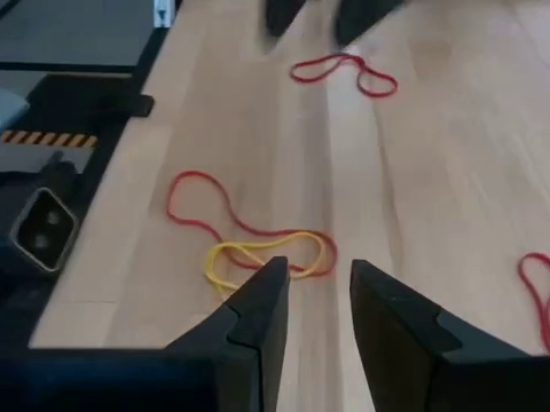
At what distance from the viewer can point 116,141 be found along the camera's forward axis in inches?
12.92

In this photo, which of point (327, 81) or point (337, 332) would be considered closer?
point (337, 332)

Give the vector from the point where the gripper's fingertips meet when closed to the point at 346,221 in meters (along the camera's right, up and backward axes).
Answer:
(0.038, 0.008, -0.161)

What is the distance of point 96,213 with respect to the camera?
0.281 m

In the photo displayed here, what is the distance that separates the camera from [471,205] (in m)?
0.275

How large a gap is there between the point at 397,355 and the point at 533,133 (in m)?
0.338

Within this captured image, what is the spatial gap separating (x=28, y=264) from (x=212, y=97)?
215 mm

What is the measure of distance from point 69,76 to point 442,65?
1943 mm

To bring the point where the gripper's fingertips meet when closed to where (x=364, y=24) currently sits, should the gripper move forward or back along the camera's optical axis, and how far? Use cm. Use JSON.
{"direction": "forward", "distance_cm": 5.4}

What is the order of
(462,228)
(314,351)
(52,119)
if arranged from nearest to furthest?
1. (314,351)
2. (462,228)
3. (52,119)

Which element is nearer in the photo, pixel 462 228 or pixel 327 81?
pixel 462 228

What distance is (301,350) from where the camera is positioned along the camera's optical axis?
21.5 centimetres

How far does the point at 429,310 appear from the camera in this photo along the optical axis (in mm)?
72

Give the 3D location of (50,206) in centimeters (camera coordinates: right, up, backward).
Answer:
(-14.2, 0.0, -23.9)

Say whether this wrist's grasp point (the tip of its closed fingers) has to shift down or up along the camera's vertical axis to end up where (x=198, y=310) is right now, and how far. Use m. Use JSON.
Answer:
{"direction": "down", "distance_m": 0.046}

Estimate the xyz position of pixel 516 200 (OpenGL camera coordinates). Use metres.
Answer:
(0.184, 0.004, -0.276)

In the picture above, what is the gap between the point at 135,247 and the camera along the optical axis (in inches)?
10.29

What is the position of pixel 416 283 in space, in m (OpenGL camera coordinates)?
(0.092, -0.050, -0.238)

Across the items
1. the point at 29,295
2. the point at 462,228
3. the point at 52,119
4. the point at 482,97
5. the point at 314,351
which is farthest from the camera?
the point at 52,119

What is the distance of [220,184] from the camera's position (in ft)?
0.964

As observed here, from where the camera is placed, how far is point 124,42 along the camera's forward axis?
6.693 feet

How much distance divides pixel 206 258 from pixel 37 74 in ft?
6.827

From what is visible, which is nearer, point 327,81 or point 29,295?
point 29,295

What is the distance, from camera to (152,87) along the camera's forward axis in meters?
0.375

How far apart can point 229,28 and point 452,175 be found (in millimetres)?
311

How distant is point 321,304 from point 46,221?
0.586 ft

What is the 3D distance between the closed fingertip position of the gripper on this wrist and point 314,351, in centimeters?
12.4
